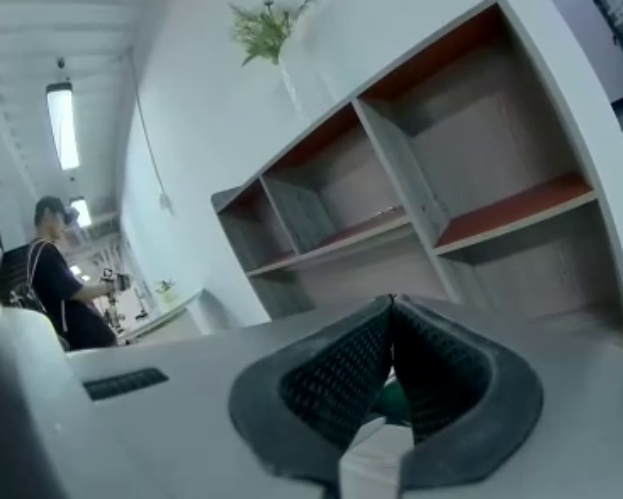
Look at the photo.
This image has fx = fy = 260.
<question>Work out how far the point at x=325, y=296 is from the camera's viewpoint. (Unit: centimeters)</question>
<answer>approx. 81.6 cm</answer>
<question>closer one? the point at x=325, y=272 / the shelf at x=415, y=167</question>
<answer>the shelf at x=415, y=167</answer>
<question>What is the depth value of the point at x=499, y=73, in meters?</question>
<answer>approx. 0.259 m</answer>
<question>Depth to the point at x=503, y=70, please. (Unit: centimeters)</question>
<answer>approx. 25.2 cm</answer>
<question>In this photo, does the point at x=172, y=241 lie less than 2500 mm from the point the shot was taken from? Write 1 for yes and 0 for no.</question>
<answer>1</answer>
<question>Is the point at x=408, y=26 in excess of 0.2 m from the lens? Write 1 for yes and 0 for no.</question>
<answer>1</answer>
